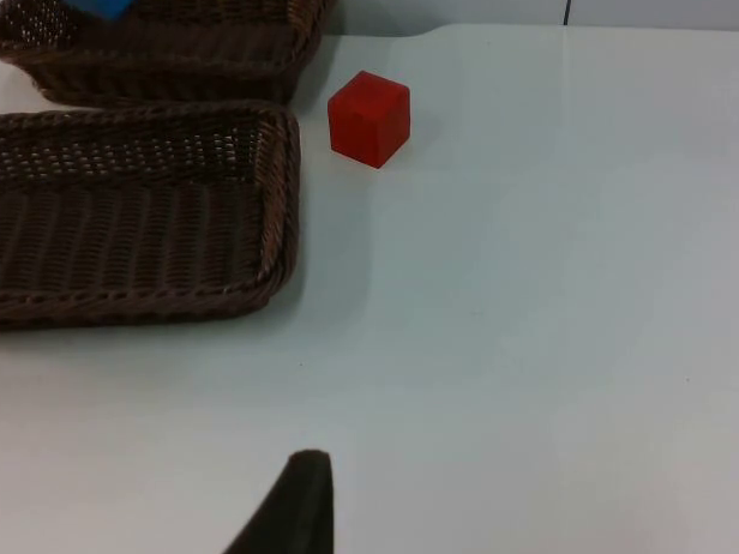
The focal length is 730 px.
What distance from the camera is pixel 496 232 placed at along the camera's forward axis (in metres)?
0.542

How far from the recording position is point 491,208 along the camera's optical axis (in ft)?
1.836

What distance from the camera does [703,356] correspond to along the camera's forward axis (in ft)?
1.506

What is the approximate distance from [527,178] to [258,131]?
21.1cm

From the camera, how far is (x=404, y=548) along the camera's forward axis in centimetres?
38.6

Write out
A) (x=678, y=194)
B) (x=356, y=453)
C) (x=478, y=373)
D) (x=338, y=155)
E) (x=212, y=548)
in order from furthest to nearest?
1. (x=338, y=155)
2. (x=678, y=194)
3. (x=478, y=373)
4. (x=356, y=453)
5. (x=212, y=548)

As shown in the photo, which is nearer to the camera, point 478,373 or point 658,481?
point 658,481

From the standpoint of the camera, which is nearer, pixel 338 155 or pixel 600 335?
pixel 600 335

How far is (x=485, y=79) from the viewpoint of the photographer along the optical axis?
672mm

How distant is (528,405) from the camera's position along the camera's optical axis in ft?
1.447

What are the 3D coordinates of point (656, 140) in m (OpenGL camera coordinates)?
(0.232, 0.110, -0.603)

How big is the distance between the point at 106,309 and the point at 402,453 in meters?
0.197

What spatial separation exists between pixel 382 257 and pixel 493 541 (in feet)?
0.717

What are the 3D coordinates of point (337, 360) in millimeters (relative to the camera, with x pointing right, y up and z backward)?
(-21, -54, -470)

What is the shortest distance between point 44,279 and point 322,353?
20.3 cm

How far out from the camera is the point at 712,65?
670 millimetres

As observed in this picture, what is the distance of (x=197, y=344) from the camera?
0.484 meters

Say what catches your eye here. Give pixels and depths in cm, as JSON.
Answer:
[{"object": "red cube", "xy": [368, 116], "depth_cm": 56.3}]
